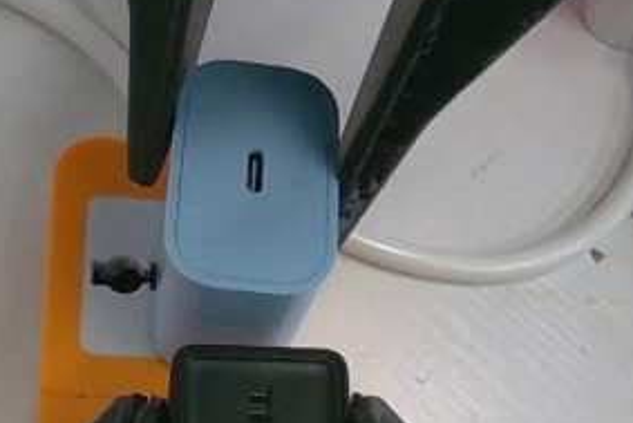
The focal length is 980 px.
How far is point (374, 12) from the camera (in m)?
0.259
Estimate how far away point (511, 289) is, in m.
0.237
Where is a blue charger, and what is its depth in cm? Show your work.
Pixel: (251, 222)
Edges: (167, 206), (336, 224)
Size in pixels = sqrt((336 - 167)**2 + (224 - 206)**2) = 170 px
Physical size ~ 2.7 cm
Depth = focal length * physical size / size in pixels = 980 * 2.7 / 170 = 15.6 cm
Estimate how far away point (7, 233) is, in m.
0.222
